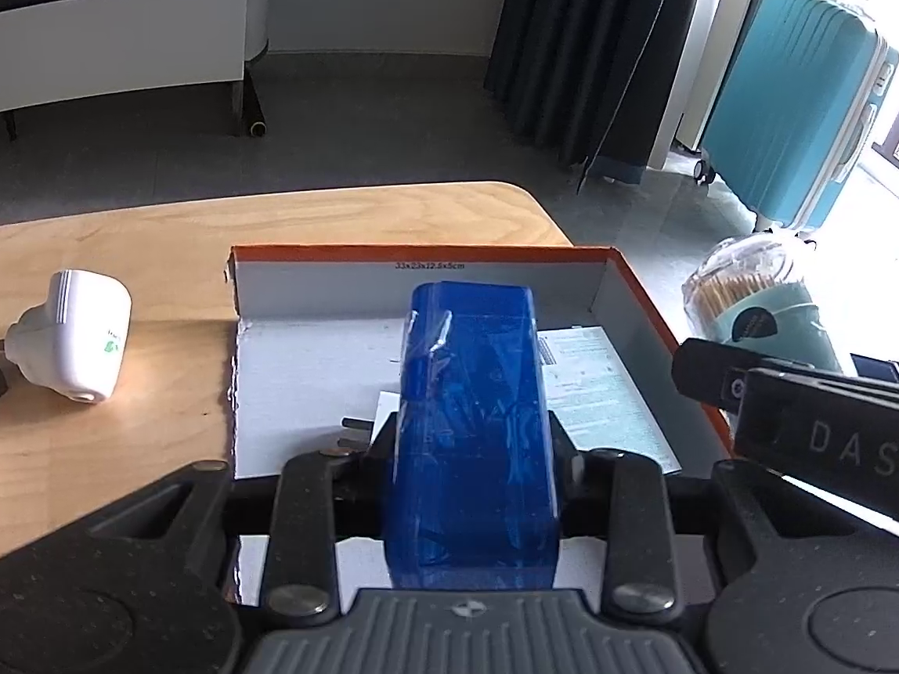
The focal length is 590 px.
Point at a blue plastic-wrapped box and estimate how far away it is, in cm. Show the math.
Position in the image: (471, 383)
Opposite edges: (396, 436), (550, 436)
Span in the image = 550 − 396 = 154 px
Physical span ≈ 3.0 cm
Distance = focal length × physical span / span in the image = 590 × 3.0 / 154 = 11.5 cm
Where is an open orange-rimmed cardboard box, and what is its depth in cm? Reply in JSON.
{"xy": [639, 297], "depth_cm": 32.0}
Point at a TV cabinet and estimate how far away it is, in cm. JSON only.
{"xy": [99, 33], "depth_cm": 80.8}
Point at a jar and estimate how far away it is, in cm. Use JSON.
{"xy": [762, 297], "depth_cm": 15.7}
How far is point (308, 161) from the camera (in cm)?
115.7
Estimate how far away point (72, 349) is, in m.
0.218
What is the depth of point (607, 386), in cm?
27.8
